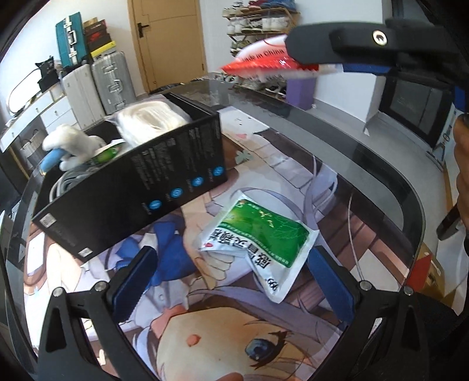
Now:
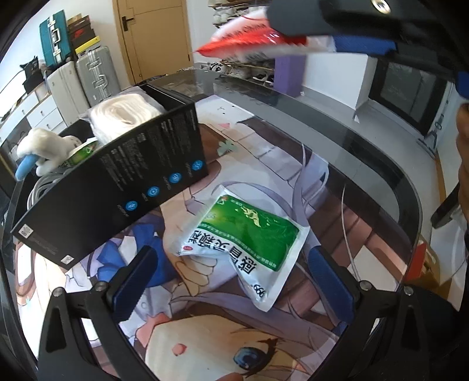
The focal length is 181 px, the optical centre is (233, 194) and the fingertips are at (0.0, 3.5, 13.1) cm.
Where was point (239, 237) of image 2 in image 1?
[256, 236]
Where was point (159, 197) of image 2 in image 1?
[181, 199]
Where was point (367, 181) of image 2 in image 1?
[373, 191]
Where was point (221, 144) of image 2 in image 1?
[238, 153]
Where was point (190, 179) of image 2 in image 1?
[211, 183]
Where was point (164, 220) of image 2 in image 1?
[185, 220]
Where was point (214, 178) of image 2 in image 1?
[233, 184]
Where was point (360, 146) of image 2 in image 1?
[368, 159]
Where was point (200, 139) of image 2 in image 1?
[222, 147]
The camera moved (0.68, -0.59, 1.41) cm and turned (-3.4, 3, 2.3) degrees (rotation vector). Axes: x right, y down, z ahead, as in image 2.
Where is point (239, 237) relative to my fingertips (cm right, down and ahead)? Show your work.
Same point in image 1: (256, 236)
Lens distortion: small
Corrected for the turn = (256, 236) rotated by (3.4, -3, -2.3) degrees = (248, 224)
Shift in y = 224 - 237 = -13 px
Pixels from centre = 224 - 194 = 30 px
Depth = (focal length · move down - pixels from centre · move ahead) / shift = (181 · (-0.59) - 30 · 1.41) / (-13) = (-106.79 - 42.3) / (-13) = -149.09 / (-13) = 11.5 cm
Right of the camera = (x - centre x) · depth / focal length = (239 - 233) · 11.5 / 181 = 0.4 cm
Down from the camera = (y - centre y) · depth / focal length = (237 - 194) · 11.5 / 181 = 2.7 cm
Offset = (right, down, depth) - fingertips = (0.4, 2.7, 11.5) - (0.0, 3.5, 13.1) = (0.4, -0.8, -1.6) cm
Between the fingers? maybe
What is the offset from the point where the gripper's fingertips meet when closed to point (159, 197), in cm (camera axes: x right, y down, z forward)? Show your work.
Same point in image 1: (181, 199)
Lens distortion: too large to triangulate
Estimated depth ≈ 14.4 cm
Right of the camera ≈ -6.3 cm
Down from the camera ≈ 0.3 cm
Offset = (right, down, depth) - fingertips = (-6.3, 0.3, 14.4) - (0.0, 3.5, 13.1) = (-6.3, -3.2, 1.3) cm
Between the fingers? no
